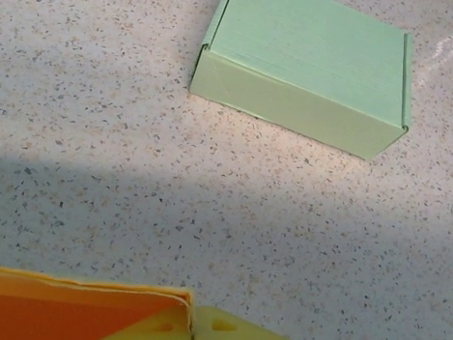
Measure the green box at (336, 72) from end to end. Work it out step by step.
Actual size ~ 15.0 cm
Edge pixels: (209, 24), (410, 101)
Size in the image = sqrt((410 - 209)**2 + (101 - 24)**2) = 215 px
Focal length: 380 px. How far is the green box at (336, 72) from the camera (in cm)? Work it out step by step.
Distance from the camera = focal length * actual size / size in the image = 380 * 15.0 / 215 = 26.5 cm
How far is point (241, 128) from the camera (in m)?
0.275
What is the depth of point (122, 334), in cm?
7.6
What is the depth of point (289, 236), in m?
0.248
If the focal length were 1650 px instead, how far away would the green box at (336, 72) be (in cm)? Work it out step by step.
Distance from the camera = focal length * actual size / size in the image = 1650 * 15.0 / 215 = 115.1 cm
